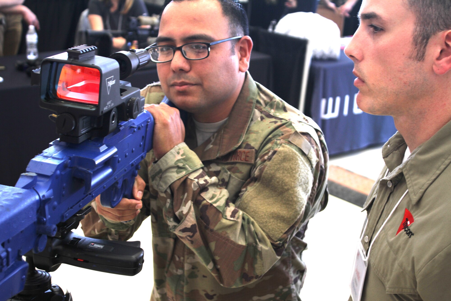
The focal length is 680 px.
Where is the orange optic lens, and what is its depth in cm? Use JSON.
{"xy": [79, 84], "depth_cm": 113.0}
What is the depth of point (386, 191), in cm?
128.4
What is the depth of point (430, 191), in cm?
113.4
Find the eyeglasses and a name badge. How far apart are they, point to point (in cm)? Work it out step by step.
Eyeglasses: at (185, 50), depth ~ 140.1 cm
Name badge: at (240, 156), depth ~ 142.8 cm
Gap in the image plane ~ 24.8 cm
Depth gap = 142.8 - 140.1 = 2.7 cm
Straight-line distance = sqrt(gap in the image plane**2 + depth gap**2) = sqrt(24.8**2 + 2.7**2) = 24.9 cm
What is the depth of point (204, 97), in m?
1.416
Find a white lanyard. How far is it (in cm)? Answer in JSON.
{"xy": [381, 226], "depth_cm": 123.3}
